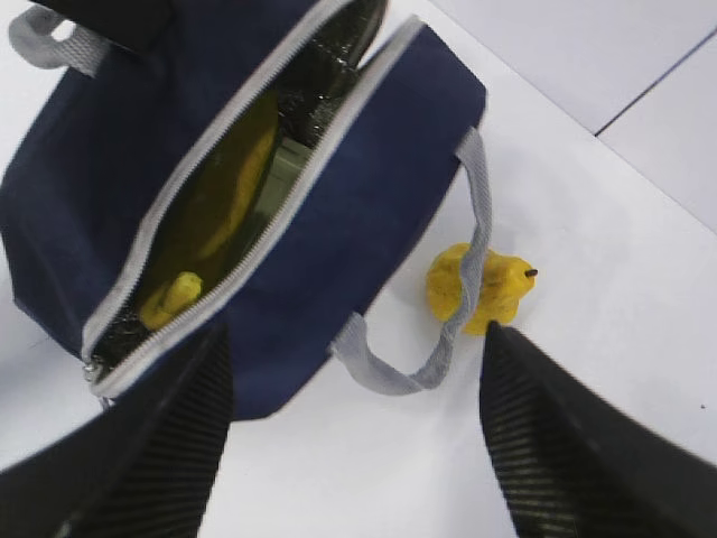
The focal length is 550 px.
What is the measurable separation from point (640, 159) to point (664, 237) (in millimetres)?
80

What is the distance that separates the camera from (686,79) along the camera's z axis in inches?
18.48

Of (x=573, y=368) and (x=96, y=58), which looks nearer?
(x=96, y=58)

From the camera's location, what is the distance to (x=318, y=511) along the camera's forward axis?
1.220 ft

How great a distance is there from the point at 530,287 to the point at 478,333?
57 millimetres

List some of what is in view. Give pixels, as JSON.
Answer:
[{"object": "banana", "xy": [219, 213]}]

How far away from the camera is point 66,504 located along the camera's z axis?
62 mm

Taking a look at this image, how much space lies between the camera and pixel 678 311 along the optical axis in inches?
19.84

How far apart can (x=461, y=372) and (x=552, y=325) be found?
0.318ft

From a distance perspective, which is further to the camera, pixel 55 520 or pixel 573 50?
pixel 573 50

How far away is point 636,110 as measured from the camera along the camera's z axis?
20.38 inches

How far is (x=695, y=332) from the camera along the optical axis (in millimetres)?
500

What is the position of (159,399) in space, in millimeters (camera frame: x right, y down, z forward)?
(-32, 24, 88)

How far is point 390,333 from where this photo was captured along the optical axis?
43.2cm

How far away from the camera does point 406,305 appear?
1.456ft

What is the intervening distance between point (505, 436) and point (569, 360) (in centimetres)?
38.8

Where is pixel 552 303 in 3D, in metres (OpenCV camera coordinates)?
(0.166, 0.048, 0.477)
